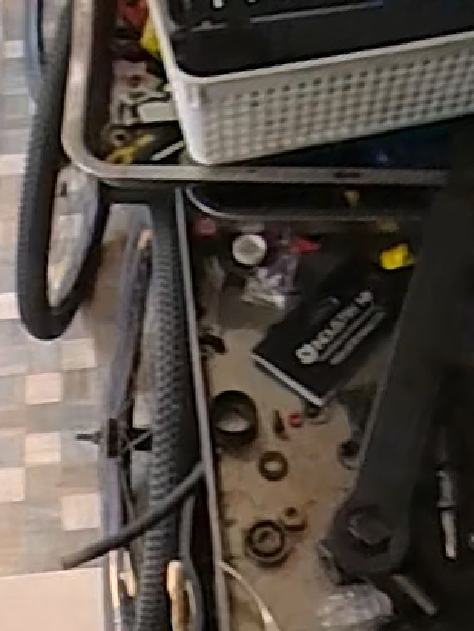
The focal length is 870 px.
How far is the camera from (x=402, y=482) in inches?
20.43

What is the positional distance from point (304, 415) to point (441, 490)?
10.7 centimetres

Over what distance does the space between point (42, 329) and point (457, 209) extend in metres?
1.064

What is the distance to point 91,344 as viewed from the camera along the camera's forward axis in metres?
1.664

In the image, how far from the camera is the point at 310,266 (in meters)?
0.663

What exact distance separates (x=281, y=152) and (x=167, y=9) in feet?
0.485

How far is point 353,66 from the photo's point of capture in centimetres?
55.1

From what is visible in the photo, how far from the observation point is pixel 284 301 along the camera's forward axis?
2.136 feet

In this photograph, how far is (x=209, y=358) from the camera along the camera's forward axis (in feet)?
2.035

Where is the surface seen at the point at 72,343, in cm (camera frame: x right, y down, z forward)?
(-31.6, 5.7, 166.8)

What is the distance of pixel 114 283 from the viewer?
175.0 centimetres

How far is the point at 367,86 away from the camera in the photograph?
56.8cm

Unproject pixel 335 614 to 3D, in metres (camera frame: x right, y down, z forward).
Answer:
(0.058, 0.177, 0.500)

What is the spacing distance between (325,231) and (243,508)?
0.752 ft

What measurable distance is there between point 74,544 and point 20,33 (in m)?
1.357

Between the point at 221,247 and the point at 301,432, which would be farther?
the point at 221,247

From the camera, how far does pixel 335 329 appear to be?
63.1 cm

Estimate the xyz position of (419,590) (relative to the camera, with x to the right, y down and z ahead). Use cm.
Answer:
(10.6, 16.0, 49.4)

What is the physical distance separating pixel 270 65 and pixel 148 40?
187 millimetres
